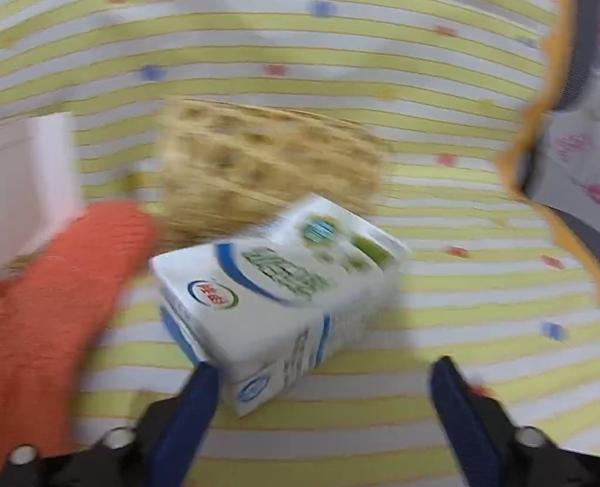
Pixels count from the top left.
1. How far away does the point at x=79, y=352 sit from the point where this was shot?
I'd estimate 0.133 m.
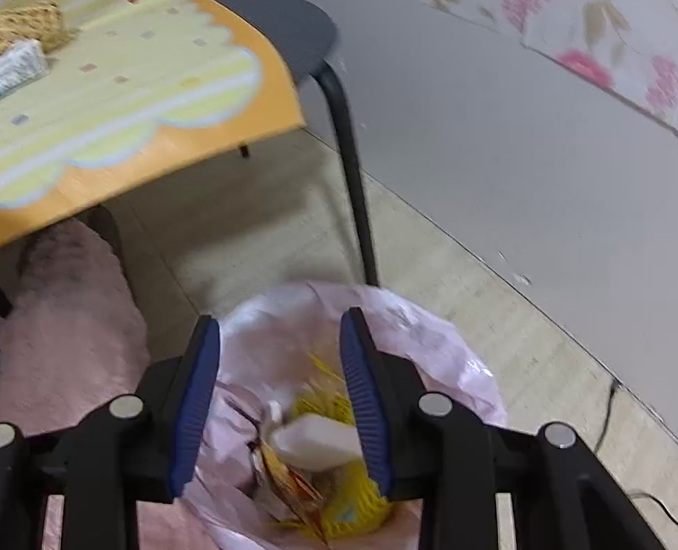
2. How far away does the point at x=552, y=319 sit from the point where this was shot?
I'd estimate 0.672 m.
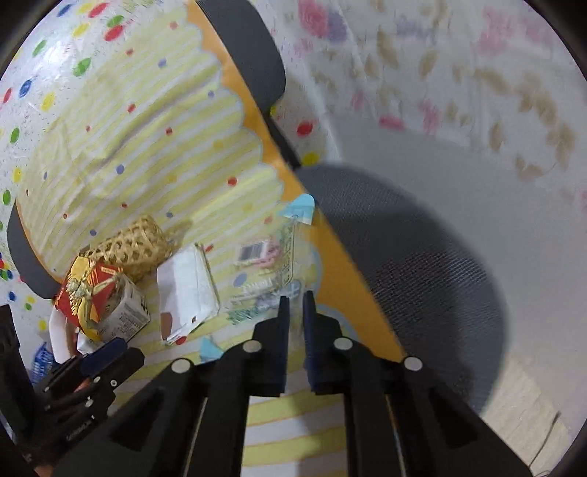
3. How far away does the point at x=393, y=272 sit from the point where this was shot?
I'd estimate 0.129 m.
